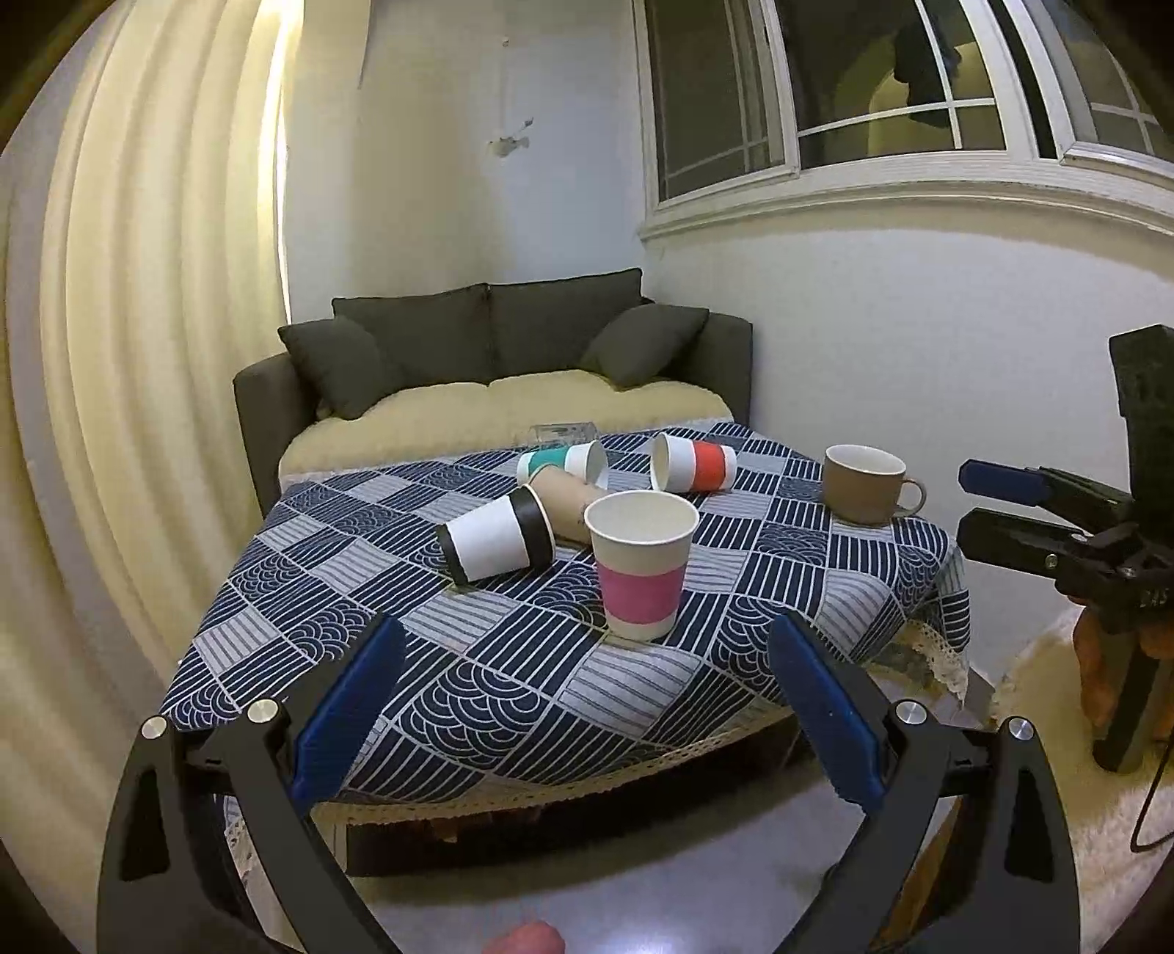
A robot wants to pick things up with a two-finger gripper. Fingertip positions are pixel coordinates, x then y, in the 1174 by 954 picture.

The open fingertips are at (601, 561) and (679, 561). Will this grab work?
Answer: No

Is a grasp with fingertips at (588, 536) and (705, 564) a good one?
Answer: Yes

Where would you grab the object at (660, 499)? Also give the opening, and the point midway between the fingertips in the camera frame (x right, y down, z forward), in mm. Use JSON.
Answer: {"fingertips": [[576, 558], [704, 560]], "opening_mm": 90, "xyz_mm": [35, 47, 311]}

